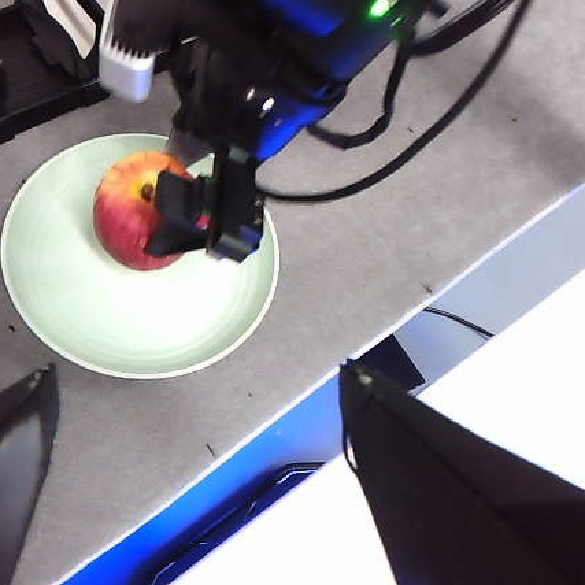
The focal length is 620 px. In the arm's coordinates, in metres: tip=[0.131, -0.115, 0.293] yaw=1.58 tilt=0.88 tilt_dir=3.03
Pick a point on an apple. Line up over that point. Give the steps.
Apple: at (137, 207)
Spot straight below the gripper: (134, 534)
Offset right in the image ≈ -0.010 m
Offset up in the image ≈ 0.187 m
Image right, in the arm's axes = (cos(yaw), sin(yaw)) = (cos(1.58), sin(1.58)) = (-0.009, 1.000)
Image up, in the arm's axes = (-sin(yaw), cos(yaw)) = (-1.000, -0.009)
Move = offset right · image right + offset up · image up = -0.010 · (-0.009, 1.000) + 0.187 · (-1.000, -0.009) = (-0.187, -0.012) m
Goal = tip + move = (0.131, -0.115) + (-0.187, -0.012) = (-0.056, -0.127) m
Length of the move = √((-0.187)² + (-0.012)²) = 0.187 m
Lined up already (within 0.02 m)? 0.187 ≥ 0.02, so no
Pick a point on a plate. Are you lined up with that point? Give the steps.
Plate: at (107, 325)
Spot straight below the gripper: (134, 534)
Offset right in the image ≈ -0.026 m
Offset up in the image ≈ 0.131 m
Image right, in the arm's axes = (cos(yaw), sin(yaw)) = (cos(1.58), sin(1.58)) = (-0.009, 1.000)
Image up, in the arm's axes = (-sin(yaw), cos(yaw)) = (-1.000, -0.009)
Move = offset right · image right + offset up · image up = -0.026 · (-0.009, 1.000) + 0.131 · (-1.000, -0.009) = (-0.131, -0.027) m
Goal = tip + move = (0.131, -0.115) + (-0.131, -0.027) = (0.000, -0.142) m
Length of the move = √((-0.131)² + (-0.027)²) = 0.134 m
Lined up (within 0.02 m)? 0.134 ≥ 0.02, so no
